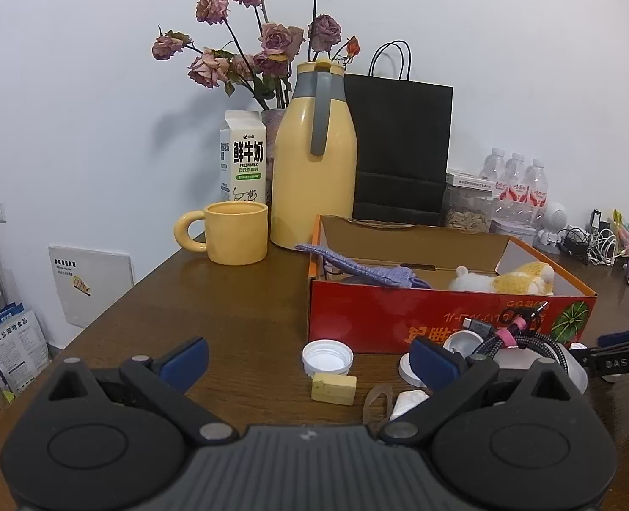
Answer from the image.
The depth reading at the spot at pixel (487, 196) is 561 mm.
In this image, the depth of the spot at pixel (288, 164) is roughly 476 mm.
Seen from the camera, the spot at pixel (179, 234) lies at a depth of 446 mm.
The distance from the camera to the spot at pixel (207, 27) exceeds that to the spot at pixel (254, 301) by 255 mm.
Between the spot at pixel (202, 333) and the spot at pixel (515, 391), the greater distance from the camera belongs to the spot at pixel (202, 333).
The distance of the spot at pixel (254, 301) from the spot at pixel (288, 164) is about 229 mm.
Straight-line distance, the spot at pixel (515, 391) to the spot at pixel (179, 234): 462 mm.
